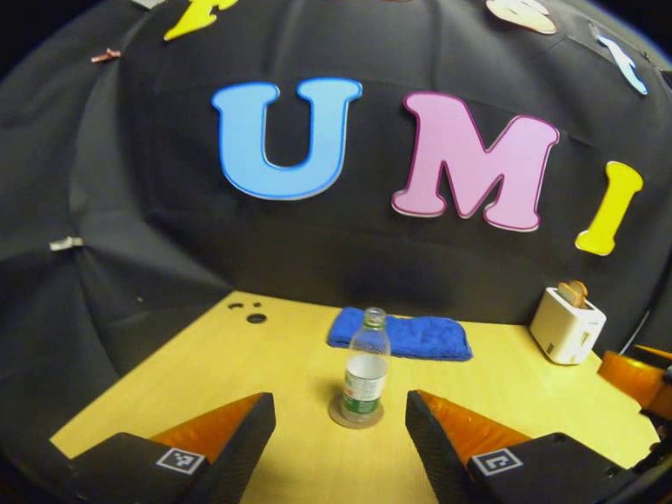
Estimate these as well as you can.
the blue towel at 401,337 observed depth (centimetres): 59.2
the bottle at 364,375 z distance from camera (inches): 13.2
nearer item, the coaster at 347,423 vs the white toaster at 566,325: coaster
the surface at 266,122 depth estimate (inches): 20.6
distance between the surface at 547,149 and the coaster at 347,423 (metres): 0.738
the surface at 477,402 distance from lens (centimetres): 40.1
